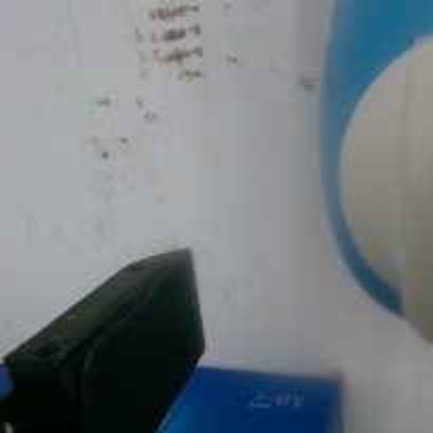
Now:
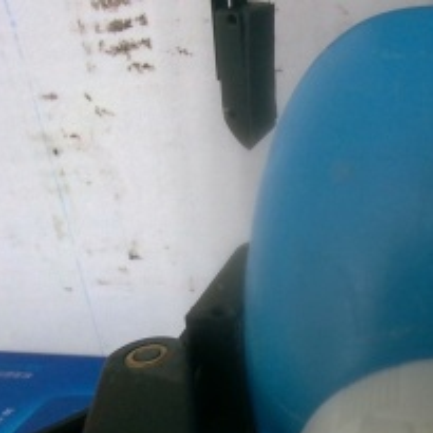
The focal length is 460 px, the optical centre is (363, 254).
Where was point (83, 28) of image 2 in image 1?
[140, 37]
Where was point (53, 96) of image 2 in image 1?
[107, 101]
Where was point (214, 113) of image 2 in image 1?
[261, 120]
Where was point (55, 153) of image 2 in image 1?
[104, 156]
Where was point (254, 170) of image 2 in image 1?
[295, 176]
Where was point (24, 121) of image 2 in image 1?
[77, 125]
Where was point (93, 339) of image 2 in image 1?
hidden
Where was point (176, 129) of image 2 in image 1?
[221, 135]
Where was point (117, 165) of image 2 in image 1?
[162, 169]
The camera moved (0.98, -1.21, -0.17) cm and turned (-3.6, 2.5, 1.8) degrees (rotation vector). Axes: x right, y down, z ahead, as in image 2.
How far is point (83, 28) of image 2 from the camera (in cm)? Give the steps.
Same point in image 1: (140, 37)
Lens distortion: small
Corrected for the turn = (140, 37) rotated by (3.6, -2.5, -1.8) degrees = (99, 3)
Disparity in y = 3 - 28 = -25 px
Pixels from centre = 3 - 254 = -251 px
Depth = (focal length · move down - pixels from centre · move ahead) / disparity = (460 · (-1.21) - (-251) · (-0.17)) / (-25) = (-556.6 - 42.67) / (-25) = -599.27 / (-25) = 24.0 cm
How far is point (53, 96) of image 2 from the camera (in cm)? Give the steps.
Same point in image 1: (107, 101)
Lens distortion: small
Corrected for the turn = (107, 101) rotated by (3.6, -2.5, -1.8) degrees = (68, 73)
Disparity in y = 73 - 96 = -23 px
Pixels from centre = 73 - 254 = -181 px
Depth = (focal length · move down - pixels from centre · move ahead) / disparity = (460 · (-1.21) - (-181) · (-0.17)) / (-23) = (-556.6 - 30.77) / (-23) = -587.37 / (-23) = 25.5 cm
